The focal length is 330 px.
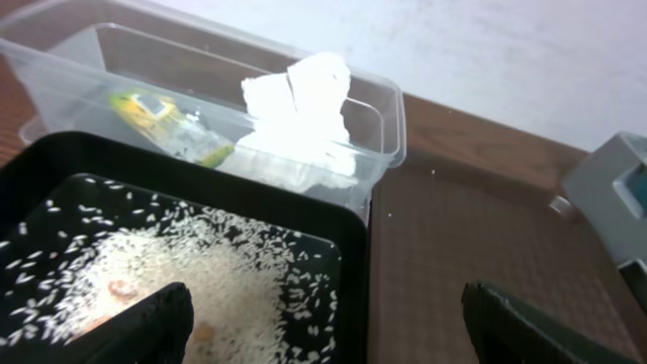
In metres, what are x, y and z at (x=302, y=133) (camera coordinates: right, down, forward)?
(-0.018, -0.036, 0.247)

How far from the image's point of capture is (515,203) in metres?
0.432

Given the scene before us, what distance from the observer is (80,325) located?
21.2 cm

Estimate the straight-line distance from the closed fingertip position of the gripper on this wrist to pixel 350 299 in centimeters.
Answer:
18.2

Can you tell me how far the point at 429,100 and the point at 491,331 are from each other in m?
0.539

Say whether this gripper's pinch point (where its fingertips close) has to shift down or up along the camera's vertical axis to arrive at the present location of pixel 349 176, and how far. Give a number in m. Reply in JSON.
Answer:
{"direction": "up", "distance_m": 0.039}

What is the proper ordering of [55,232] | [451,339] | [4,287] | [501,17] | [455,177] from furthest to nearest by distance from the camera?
[501,17], [455,177], [451,339], [55,232], [4,287]

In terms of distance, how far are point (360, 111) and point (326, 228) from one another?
0.437 feet

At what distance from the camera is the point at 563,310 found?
1.084 feet

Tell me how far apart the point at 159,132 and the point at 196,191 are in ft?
0.191

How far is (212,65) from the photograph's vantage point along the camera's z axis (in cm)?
35.9

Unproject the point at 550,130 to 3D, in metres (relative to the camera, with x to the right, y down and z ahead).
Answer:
(0.403, -0.093, 0.585)

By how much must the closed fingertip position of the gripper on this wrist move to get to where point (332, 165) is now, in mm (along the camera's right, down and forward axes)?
(6, -48, 170)

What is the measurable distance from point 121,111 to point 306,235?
0.185 m

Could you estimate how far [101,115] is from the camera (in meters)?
0.263

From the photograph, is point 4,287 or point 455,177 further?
point 455,177

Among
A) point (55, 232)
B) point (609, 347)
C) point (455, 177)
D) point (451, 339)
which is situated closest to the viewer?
point (55, 232)

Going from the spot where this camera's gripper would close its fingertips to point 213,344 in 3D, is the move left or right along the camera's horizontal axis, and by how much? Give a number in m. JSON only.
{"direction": "left", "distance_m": 0.077}

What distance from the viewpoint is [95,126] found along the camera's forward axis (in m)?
0.274

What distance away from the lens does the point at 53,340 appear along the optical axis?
20.3cm

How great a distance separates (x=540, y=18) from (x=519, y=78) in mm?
91

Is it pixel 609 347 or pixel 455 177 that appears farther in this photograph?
pixel 455 177

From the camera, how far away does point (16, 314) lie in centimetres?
20.7

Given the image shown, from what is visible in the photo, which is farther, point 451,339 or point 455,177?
point 455,177

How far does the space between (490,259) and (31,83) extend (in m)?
0.446

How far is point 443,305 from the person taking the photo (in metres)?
0.297

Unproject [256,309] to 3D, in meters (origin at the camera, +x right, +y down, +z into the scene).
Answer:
(-0.053, 0.097, 0.250)
